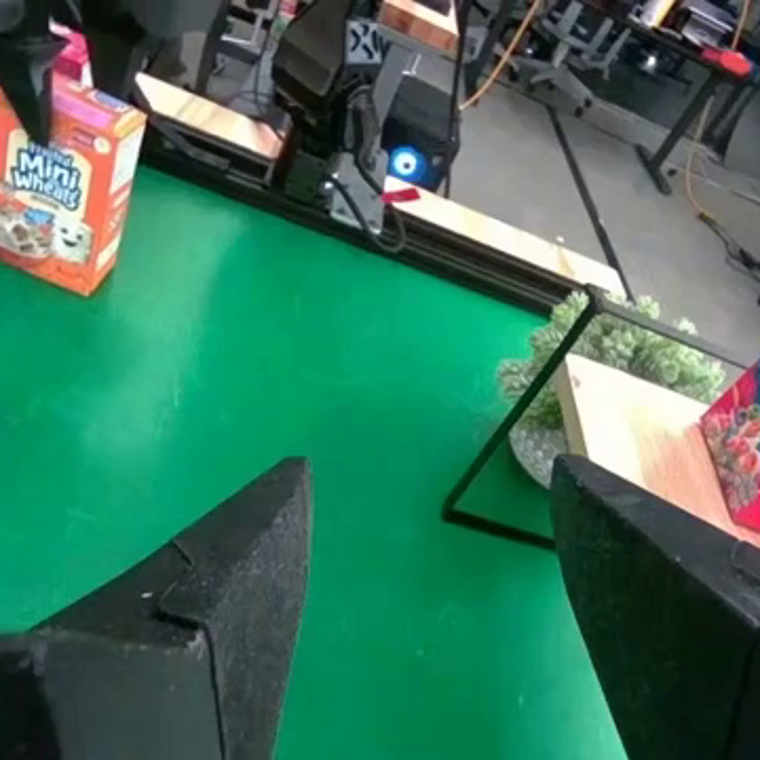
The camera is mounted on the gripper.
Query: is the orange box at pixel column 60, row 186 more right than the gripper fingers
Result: nope
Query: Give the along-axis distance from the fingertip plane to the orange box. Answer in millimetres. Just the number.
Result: 334
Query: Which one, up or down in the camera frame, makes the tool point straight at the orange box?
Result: up
